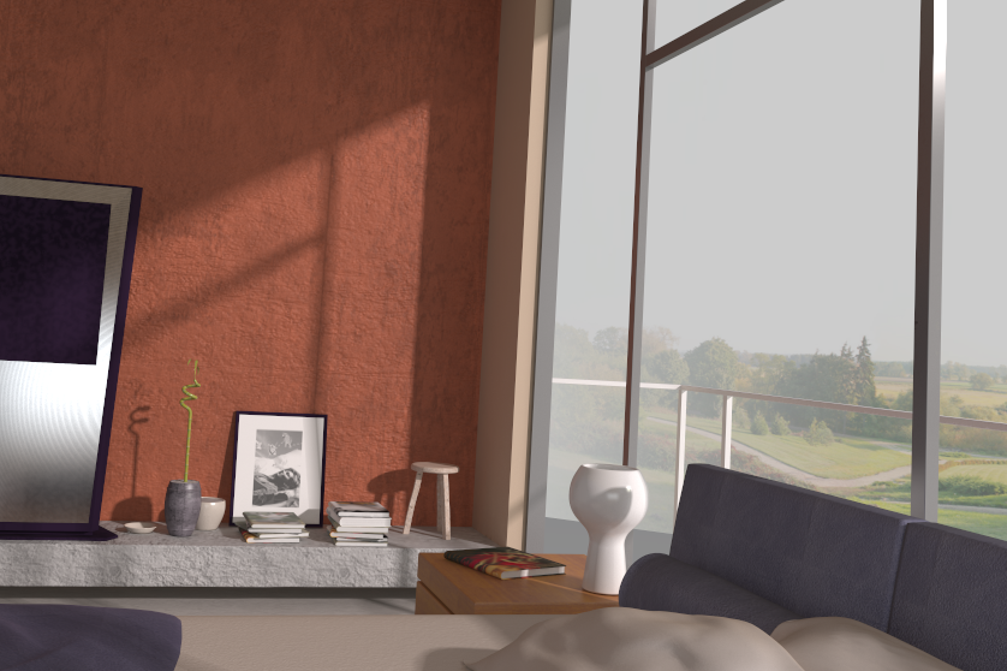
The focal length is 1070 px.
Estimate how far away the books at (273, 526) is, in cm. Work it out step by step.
Edge pixels: (248, 524), (305, 524)
Physical span ≈ 26.6 cm
Span in pixels = 305 - 248 = 57 px
Depth = focal length · physical span / span in pixels = 1070 · 26.6 / 57 = 499.3 cm
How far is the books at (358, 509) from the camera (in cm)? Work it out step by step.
Edge pixels: (327, 506), (388, 510)
Physical span ≈ 29.1 cm
Span in pixels = √((388 - 327)² + (510 - 506)²) = 61 px
Depth = focal length · physical span / span in pixels = 1070 · 29.1 / 61 = 510.4 cm
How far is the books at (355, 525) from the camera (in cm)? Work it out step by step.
Edge pixels: (327, 522), (390, 524)
Physical span ≈ 29.9 cm
Span in pixels = √((390 - 327)² + (524 - 522)²) = 63 px
Depth = focal length · physical span / span in pixels = 1070 · 29.9 / 63 = 507.8 cm
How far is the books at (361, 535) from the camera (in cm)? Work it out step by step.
Edge pixels: (329, 535), (387, 536)
Physical span ≈ 27.6 cm
Span in pixels = √((387 - 329)² + (536 - 535)²) = 58 px
Depth = focal length · physical span / span in pixels = 1070 · 27.6 / 58 = 509.2 cm
